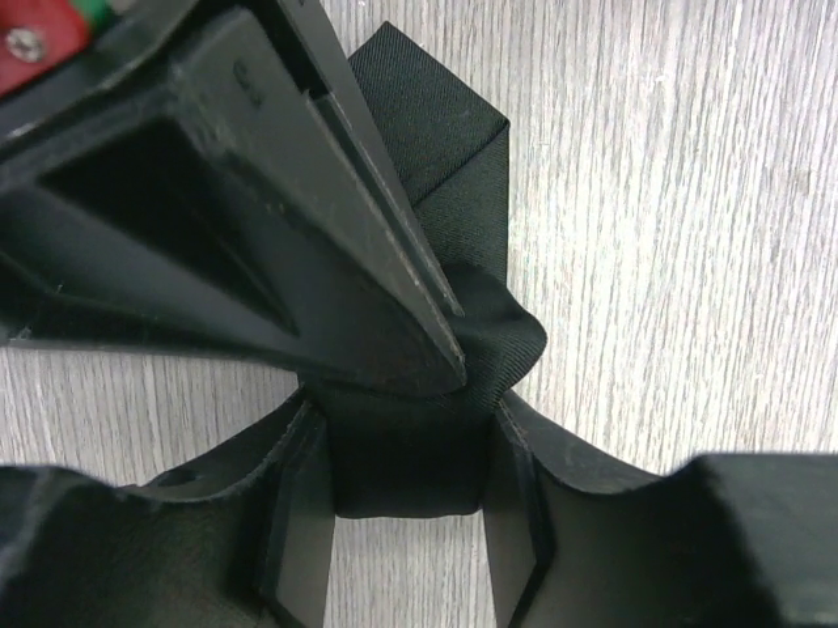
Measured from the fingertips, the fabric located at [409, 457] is 31 mm away.
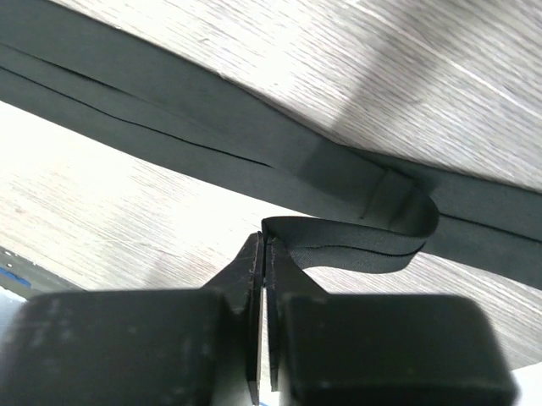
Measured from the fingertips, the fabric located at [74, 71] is 152 mm away.
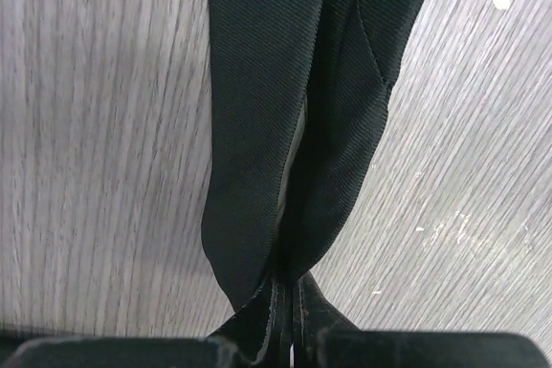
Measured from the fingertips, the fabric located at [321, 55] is 80 mm away.
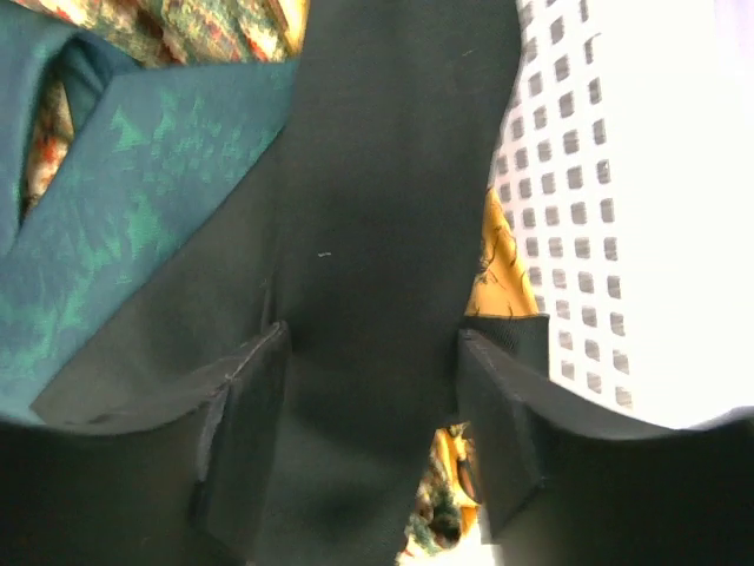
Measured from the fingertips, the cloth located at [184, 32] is 104 mm away.
